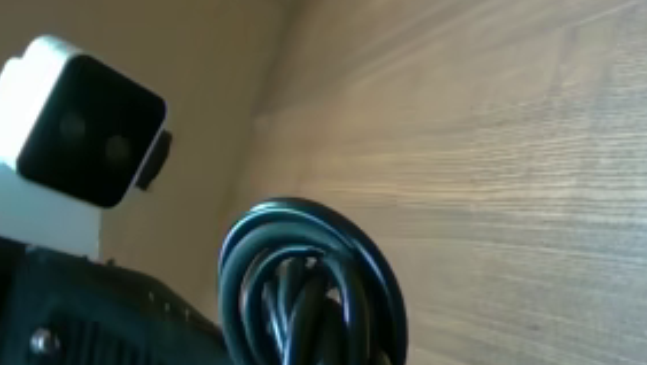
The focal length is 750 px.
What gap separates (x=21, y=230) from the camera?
221mm

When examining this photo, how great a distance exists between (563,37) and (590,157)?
3.21 inches

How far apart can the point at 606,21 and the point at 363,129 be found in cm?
26.8

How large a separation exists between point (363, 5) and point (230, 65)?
0.293 m

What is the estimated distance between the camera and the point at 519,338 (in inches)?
13.66

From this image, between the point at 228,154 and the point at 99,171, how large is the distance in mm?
718

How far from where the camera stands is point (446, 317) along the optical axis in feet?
1.346

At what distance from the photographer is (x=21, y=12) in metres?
0.882

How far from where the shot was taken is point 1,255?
0.649 feet

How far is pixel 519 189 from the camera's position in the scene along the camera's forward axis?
1.266ft

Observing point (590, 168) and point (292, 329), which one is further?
point (590, 168)

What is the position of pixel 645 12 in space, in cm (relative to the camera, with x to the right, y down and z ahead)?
(14.6, -7.7, 34.2)

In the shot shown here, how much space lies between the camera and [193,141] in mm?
936

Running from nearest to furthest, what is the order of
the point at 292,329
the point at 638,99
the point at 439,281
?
the point at 292,329 → the point at 638,99 → the point at 439,281

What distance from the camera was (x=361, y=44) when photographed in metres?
0.673

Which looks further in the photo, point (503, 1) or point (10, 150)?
point (503, 1)

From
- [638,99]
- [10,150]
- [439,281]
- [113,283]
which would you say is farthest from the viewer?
[439,281]

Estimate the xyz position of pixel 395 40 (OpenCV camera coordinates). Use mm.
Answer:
(57, -113, 602)

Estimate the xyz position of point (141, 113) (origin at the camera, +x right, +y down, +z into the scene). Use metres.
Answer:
(-0.058, -0.022, 0.238)

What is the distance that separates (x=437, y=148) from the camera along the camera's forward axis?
0.483m

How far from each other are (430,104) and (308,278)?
419mm

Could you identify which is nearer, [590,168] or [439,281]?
[590,168]

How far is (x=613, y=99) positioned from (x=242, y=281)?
0.274 meters
